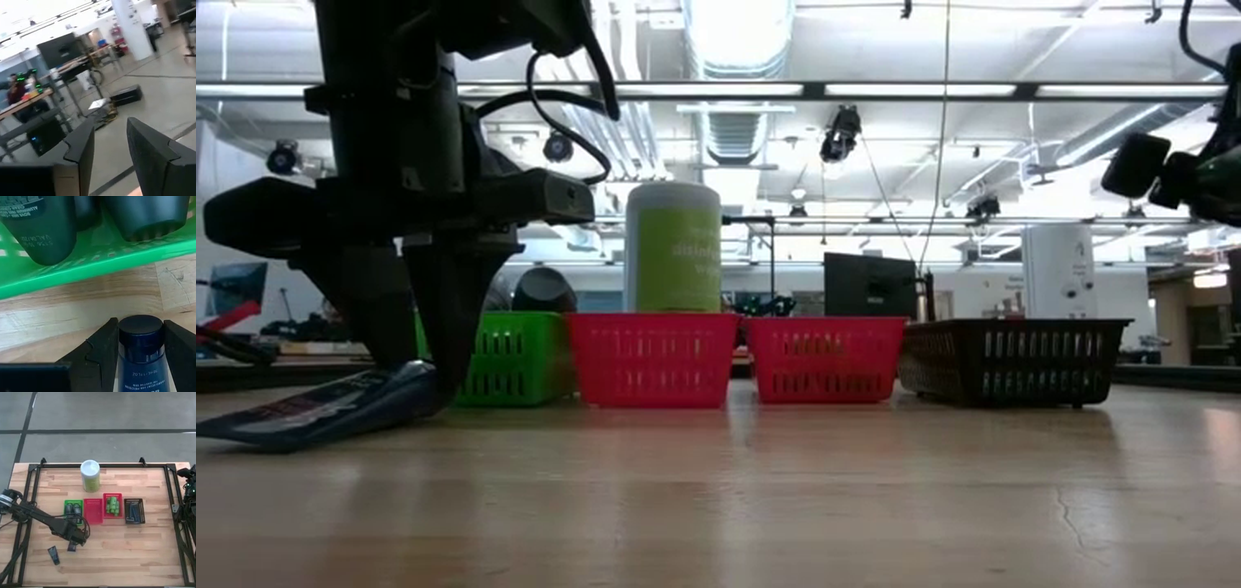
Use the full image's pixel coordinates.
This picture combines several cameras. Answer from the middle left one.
Question: Which side of the fingers is the cap @ (128,354) on, and how far over? (in meters)
Answer: left 0.008 m

Question: left/right distance from the fingertips to the green basket @ (85,272)
(in meters)
Answer: left 0.023 m

Question: how much up/down does the arm need to go, in the gripper's frame, to face the cap @ (128,354) straight on
(in meters)
Answer: down 0.013 m

Question: Do the fingers need to come up or go down in the wrist cam's view to aim at the green basket @ (85,272)?
Answer: up

Question: Determine whether the small dark-blue tube @ (139,370) is within 0.012 m of the end-effector fingertips.
Answer: no

